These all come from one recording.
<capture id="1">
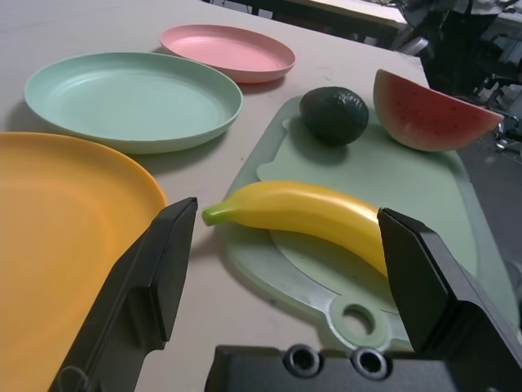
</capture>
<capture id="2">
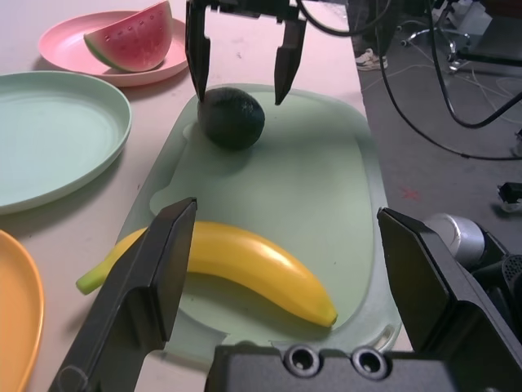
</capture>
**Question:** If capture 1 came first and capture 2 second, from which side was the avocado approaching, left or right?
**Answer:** right

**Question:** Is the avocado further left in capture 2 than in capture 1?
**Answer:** yes

